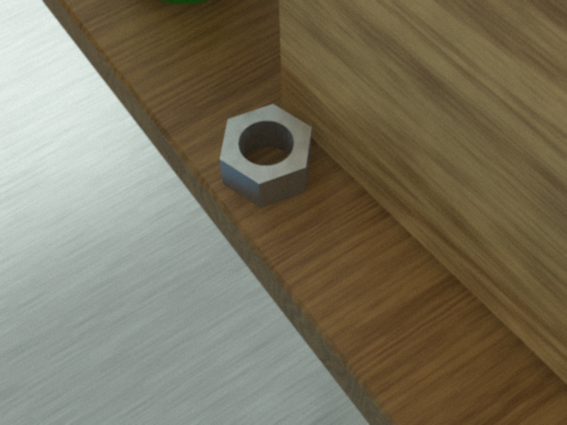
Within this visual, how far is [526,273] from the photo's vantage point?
0.392 metres

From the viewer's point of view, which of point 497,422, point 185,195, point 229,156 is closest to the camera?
point 497,422

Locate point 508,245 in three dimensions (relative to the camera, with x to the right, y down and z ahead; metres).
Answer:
(0.085, 0.013, 0.391)

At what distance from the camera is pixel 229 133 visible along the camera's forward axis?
0.465 m

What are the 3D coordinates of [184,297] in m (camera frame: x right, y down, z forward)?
(-0.117, 0.101, 1.227)

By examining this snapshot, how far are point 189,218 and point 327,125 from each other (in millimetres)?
836

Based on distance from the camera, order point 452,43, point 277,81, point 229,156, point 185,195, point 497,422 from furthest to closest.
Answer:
point 185,195 → point 277,81 → point 229,156 → point 497,422 → point 452,43

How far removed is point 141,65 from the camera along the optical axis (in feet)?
1.684

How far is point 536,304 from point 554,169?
0.260 ft

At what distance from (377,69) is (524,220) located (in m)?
0.081

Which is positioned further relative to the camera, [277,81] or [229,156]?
[277,81]

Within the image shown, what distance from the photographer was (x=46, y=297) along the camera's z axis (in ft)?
4.035

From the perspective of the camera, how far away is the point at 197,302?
1.223 meters

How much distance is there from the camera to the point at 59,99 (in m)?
1.389

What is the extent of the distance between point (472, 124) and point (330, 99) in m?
0.095

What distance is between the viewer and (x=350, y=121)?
44.1 centimetres

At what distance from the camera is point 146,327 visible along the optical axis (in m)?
1.207

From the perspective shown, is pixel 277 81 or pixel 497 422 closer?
pixel 497 422

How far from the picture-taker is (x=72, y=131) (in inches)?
53.55

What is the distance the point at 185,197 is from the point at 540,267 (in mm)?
948

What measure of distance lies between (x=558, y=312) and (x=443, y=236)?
0.205 ft

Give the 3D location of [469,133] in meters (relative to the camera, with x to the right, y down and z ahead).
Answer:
(0.066, -0.028, 0.368)

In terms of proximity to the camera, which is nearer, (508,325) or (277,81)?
(508,325)
